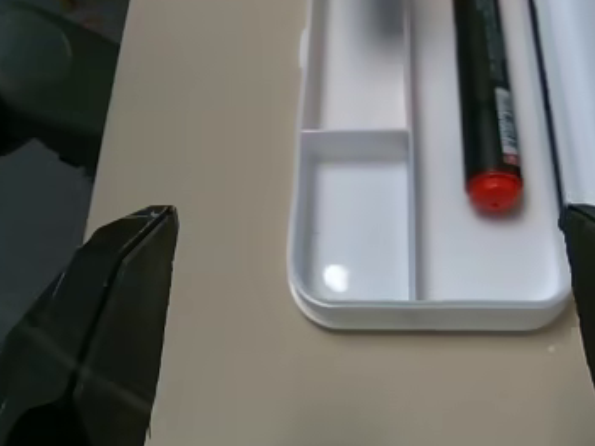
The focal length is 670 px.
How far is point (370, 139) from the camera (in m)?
0.23
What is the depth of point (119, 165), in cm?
24.0
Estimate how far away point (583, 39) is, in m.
0.23
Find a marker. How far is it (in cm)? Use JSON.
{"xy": [490, 139], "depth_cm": 21.2}
